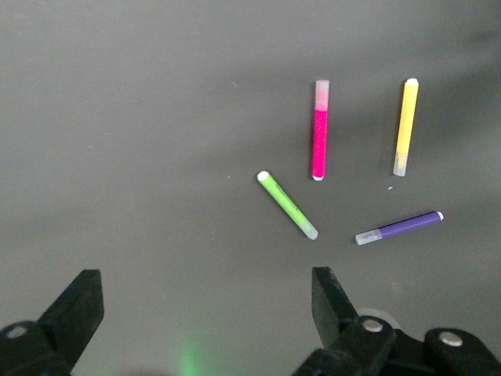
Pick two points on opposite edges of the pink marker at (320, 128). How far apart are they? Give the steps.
Actual size ≈ 13.1 cm
Endpoints: (318, 180), (323, 80)
Apparent size = √((323 − 318)² + (180 − 80)²) = 100 px
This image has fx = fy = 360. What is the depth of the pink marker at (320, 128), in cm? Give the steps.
Distance from the camera = focal length × actual size ÷ apparent size = 360 × 13.1 ÷ 100 = 47.2 cm
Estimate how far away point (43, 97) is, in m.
0.407
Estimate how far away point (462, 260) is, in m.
0.580
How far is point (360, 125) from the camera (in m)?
0.466
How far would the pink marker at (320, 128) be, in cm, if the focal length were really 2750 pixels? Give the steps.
Distance from the camera = focal length × actual size ÷ apparent size = 2750 × 13.1 ÷ 100 = 360.2 cm
